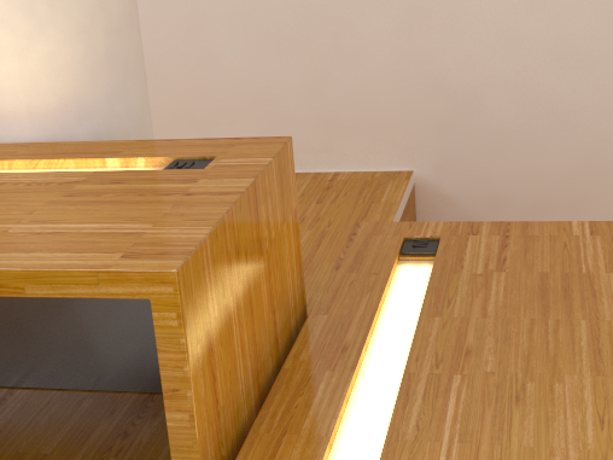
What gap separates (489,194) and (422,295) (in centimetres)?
171

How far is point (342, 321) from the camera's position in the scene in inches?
89.4

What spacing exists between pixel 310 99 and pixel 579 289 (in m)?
1.94

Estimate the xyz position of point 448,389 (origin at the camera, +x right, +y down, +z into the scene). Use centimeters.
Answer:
(26, 29, 196)

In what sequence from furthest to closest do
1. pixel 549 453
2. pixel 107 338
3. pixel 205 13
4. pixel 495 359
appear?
pixel 205 13, pixel 107 338, pixel 495 359, pixel 549 453

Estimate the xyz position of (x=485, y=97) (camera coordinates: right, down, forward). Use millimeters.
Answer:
(657, -488, 3939)

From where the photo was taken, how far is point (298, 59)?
13.2 feet

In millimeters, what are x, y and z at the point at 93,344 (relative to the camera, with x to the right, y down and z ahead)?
(-502, 269, 2516)

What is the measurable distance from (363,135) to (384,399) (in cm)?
220

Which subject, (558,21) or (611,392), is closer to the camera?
(611,392)

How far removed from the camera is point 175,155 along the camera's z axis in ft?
7.21

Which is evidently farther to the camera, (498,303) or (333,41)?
(333,41)

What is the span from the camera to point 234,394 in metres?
1.86

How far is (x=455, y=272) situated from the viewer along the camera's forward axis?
248 centimetres

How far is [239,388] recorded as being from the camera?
74.3 inches

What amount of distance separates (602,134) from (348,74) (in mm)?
952

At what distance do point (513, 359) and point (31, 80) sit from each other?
121 cm

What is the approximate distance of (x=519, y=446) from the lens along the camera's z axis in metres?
1.76

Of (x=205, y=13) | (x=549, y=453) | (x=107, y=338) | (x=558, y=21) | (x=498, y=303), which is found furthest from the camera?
(x=205, y=13)

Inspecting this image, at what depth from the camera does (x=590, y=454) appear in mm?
1726

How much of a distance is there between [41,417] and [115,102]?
75 cm

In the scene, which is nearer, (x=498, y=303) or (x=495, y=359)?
(x=495, y=359)

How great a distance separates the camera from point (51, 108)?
241 cm
